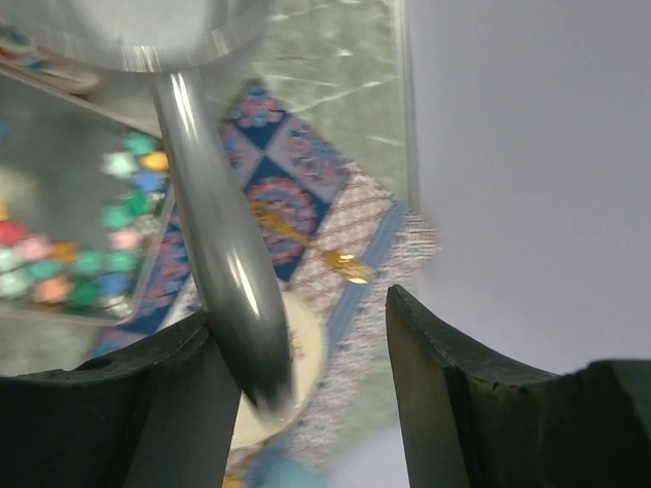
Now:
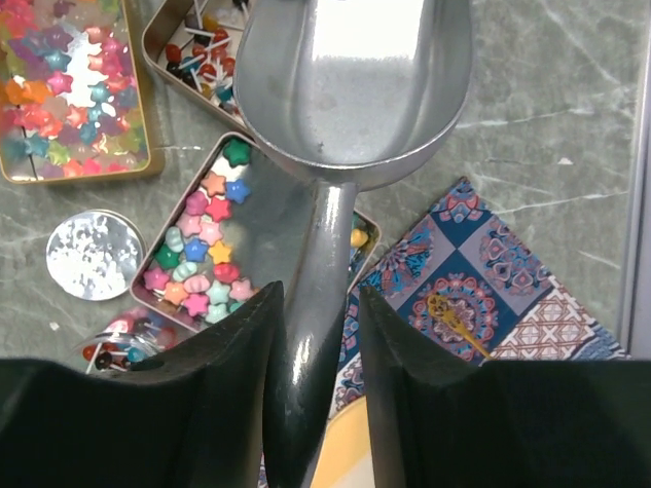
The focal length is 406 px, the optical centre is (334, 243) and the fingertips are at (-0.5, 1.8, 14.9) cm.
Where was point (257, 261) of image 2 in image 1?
[47, 210]
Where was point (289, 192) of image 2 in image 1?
[61, 123]
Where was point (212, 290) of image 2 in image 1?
out of view
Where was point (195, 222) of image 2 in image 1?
out of view
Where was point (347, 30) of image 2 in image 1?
out of view
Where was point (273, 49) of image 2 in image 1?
out of view
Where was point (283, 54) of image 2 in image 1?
out of view
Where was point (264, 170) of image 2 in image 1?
[18, 99]
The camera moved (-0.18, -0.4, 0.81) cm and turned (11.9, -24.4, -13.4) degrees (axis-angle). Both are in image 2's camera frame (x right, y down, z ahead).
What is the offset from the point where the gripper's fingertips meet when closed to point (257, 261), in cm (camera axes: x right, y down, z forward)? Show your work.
In image 1: (47, 210)
Lens distortion: small
Without the rotation = (47, 210) rotated by (-11.9, 24.4, 13.4) degrees = (260, 257)
Parallax in y = 257 − 261 = -4 px, too small to triangulate
Estimated depth ≈ 40.7 cm
Right of the camera = (x − centre x) × depth ÷ focal length = (257 − 334) × 40.7 ÷ 406 = -7.7 cm
Down from the camera = (y − centre y) × depth ÷ focal length = (261 − 243) × 40.7 ÷ 406 = 1.8 cm
From the fingertips = (right, down, depth) − fingertips = (-7.7, 1.8, 40.7) − (-0.5, 1.8, 14.9) = (-7.2, 0.0, 25.8) cm
Is that point where the fingertips would close? no
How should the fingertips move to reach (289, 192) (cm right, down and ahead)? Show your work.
In image 1: (61, 123)
Lens distortion: small
Without the rotation = (61, 123) rotated by (-11.9, 24.4, 13.4) degrees = (290, 191)
Parallax in x = 290 − 289 = 1 px, too small to triangulate
Estimated depth ≈ 40.2 cm
Right of the camera = (x − centre x) × depth ÷ focal length = (289 − 334) × 40.2 ÷ 406 = -4.5 cm
Down from the camera = (y − centre y) × depth ÷ focal length = (192 − 243) × 40.2 ÷ 406 = -5.0 cm
From the fingertips = (right, down, depth) − fingertips = (-4.5, -5.0, 40.2) − (-0.5, 1.8, 14.9) = (-4.0, -6.8, 25.3) cm
Is that point where the fingertips would close? no
